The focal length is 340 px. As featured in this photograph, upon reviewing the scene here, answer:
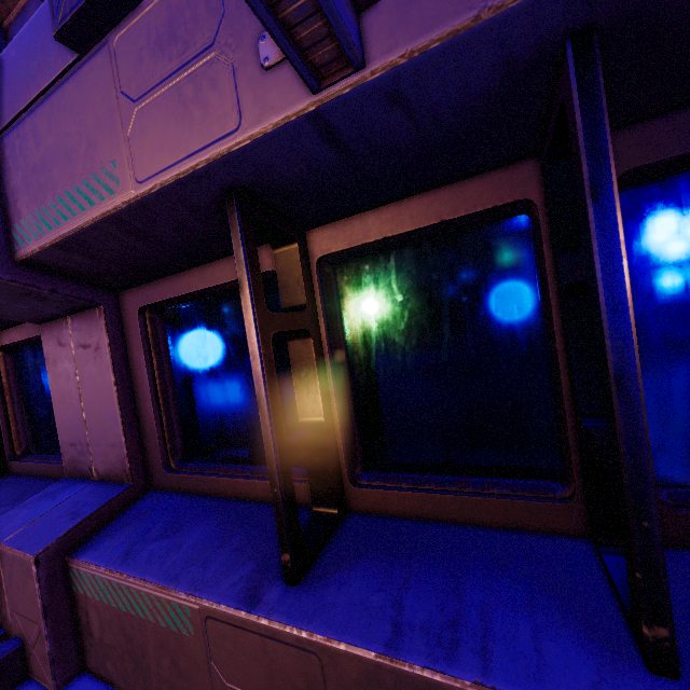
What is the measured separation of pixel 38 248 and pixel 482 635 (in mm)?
2545

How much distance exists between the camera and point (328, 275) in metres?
1.74

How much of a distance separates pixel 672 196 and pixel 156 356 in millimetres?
2780

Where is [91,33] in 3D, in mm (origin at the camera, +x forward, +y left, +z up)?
(1373, 1010, 1238)

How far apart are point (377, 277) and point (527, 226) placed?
674 mm

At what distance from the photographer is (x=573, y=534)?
1.27 metres

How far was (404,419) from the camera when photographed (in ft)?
5.63

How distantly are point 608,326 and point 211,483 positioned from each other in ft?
7.05

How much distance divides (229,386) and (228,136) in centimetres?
149

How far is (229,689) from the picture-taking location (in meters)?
1.41

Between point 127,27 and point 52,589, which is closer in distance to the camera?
point 127,27

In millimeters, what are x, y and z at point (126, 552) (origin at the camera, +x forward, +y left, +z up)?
(1853, 1172, -1114)

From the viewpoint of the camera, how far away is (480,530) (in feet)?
4.59

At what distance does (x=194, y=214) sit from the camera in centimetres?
151

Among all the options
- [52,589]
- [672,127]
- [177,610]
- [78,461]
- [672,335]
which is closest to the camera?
[672,127]

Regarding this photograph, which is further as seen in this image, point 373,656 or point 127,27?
point 127,27

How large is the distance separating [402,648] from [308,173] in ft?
5.35

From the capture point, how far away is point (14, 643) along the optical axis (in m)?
1.96

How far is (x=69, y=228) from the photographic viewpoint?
163cm

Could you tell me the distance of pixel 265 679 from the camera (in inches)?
51.4

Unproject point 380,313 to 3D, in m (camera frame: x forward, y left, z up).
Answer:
(1.72, -0.18, 0.16)

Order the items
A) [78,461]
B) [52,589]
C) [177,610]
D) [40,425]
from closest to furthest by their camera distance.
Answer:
[177,610], [52,589], [78,461], [40,425]

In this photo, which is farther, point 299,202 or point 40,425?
point 40,425
